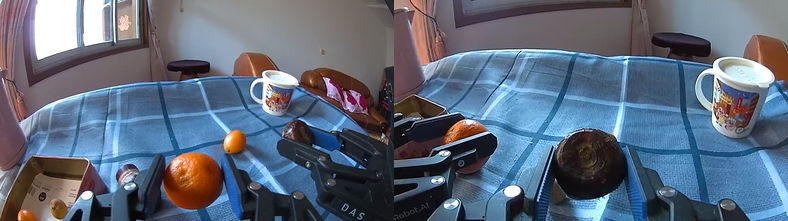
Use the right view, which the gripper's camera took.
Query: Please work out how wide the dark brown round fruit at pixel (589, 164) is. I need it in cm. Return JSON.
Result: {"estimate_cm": 3.9}
